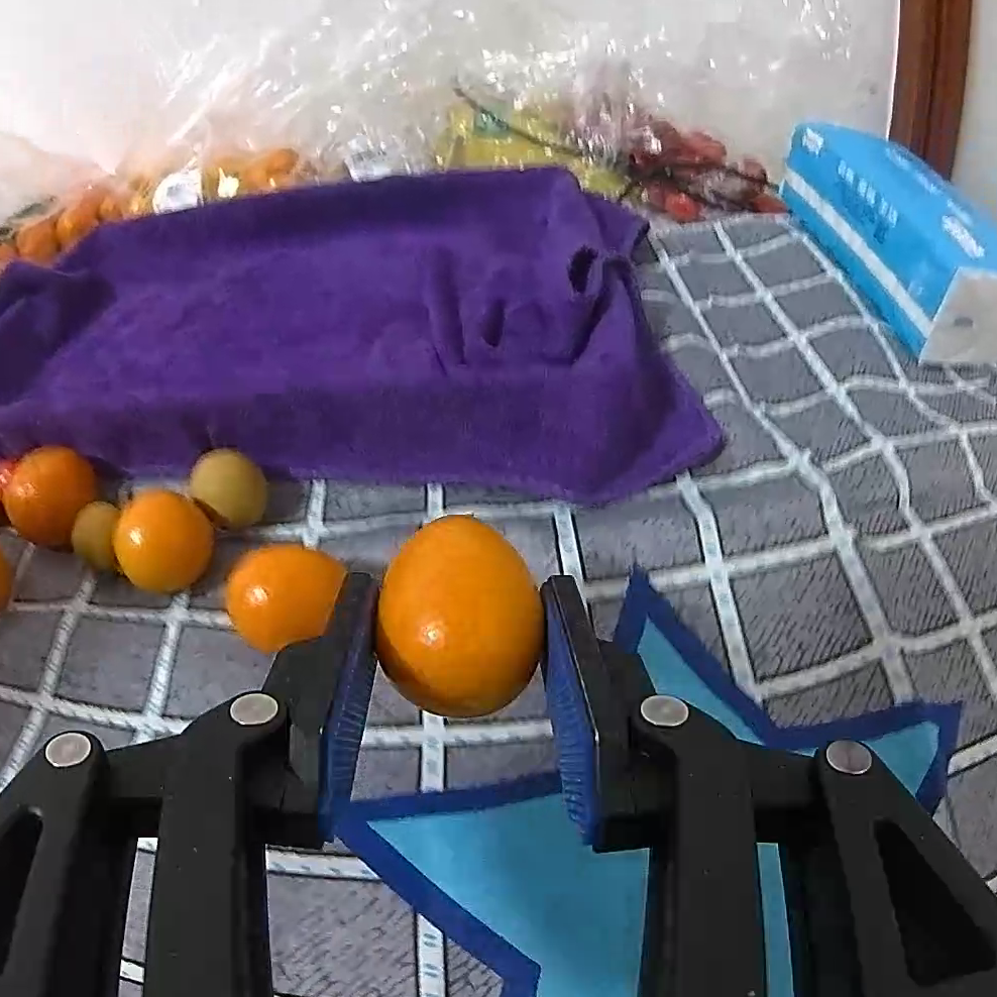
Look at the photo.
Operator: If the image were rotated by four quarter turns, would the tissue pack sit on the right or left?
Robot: right
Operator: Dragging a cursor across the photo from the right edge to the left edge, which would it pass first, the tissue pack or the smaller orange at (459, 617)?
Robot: the tissue pack
